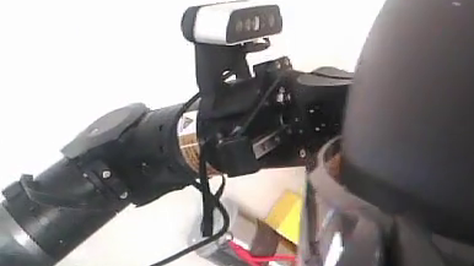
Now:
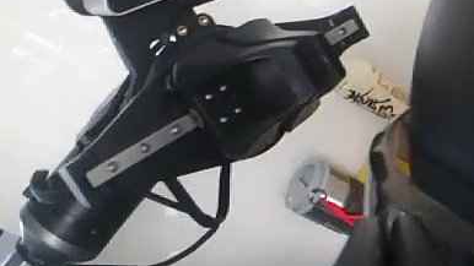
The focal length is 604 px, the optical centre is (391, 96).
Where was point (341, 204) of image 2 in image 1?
[248, 245]
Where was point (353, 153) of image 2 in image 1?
[261, 196]
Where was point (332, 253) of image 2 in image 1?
out of view
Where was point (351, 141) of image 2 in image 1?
[261, 184]
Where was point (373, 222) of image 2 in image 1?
on the gripper
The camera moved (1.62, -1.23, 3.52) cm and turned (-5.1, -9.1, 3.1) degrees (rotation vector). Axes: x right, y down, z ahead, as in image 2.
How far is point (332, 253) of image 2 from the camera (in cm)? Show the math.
Same point in image 1: out of view, so can't triangulate
Depth: about 96.4 cm
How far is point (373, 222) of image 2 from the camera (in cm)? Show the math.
Same point in image 1: it moves with the camera, so can't triangulate
Depth: about 11.2 cm
